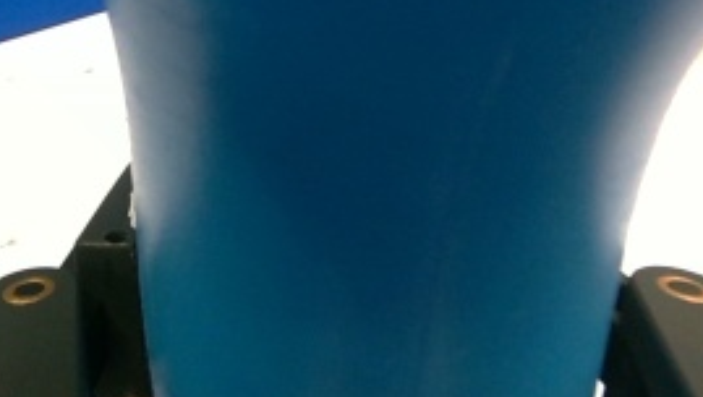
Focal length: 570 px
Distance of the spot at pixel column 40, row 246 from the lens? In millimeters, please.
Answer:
About 190 mm
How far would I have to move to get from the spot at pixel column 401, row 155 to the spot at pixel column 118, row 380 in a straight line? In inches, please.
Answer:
About 2.3 in
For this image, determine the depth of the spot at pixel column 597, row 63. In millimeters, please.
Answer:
About 48 mm
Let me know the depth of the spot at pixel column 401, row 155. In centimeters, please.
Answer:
About 4.9 cm
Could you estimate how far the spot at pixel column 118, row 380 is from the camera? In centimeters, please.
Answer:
About 8.1 cm
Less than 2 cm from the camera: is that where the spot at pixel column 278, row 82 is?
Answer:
No
